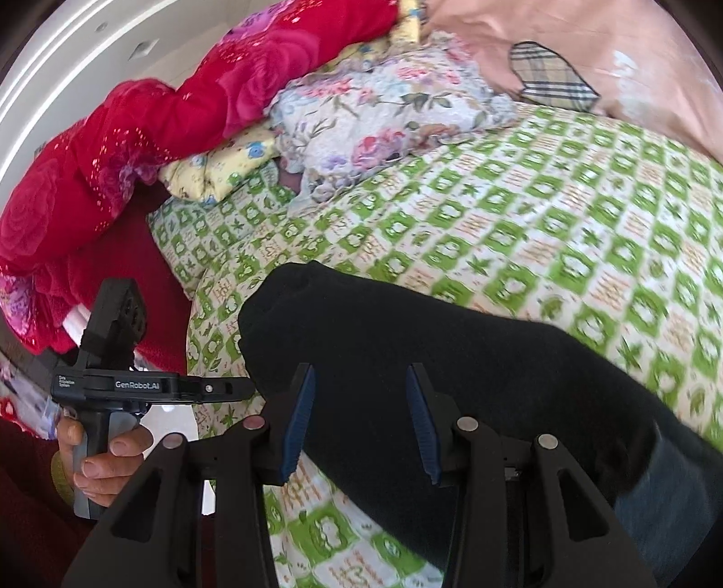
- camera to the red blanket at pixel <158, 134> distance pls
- About 28.5 cm.
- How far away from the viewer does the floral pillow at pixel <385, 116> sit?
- About 39.9 cm.
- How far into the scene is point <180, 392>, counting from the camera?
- About 15.6 cm.
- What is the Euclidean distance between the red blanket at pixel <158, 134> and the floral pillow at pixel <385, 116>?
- About 36.7 cm.
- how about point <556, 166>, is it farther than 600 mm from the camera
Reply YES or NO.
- NO.
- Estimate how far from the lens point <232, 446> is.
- About 6.8 cm.
